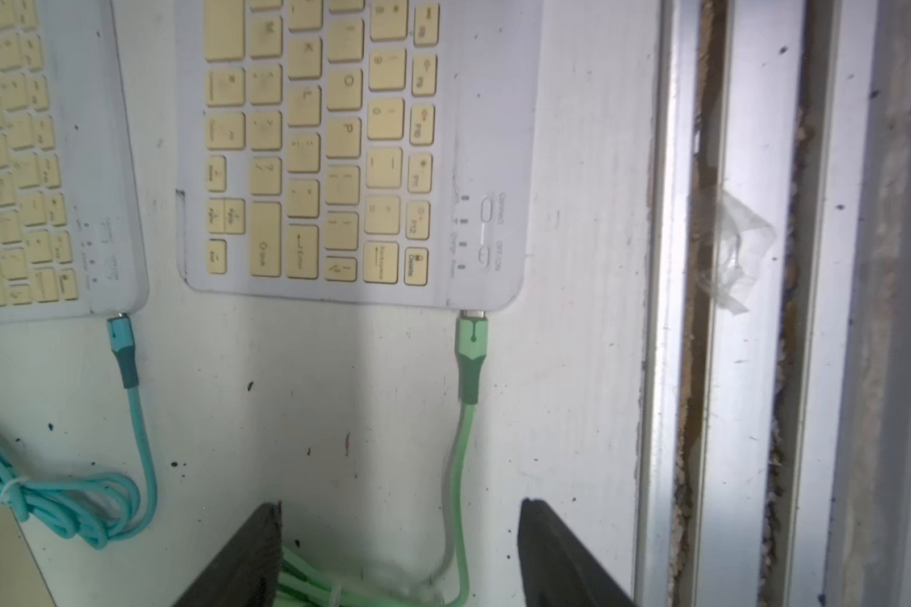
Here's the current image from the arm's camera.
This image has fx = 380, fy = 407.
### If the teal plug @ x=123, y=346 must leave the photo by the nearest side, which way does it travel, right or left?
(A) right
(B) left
(B)

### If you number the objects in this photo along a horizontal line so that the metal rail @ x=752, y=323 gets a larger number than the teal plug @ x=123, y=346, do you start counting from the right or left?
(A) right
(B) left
(B)

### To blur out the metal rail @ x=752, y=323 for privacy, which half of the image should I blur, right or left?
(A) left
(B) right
(B)

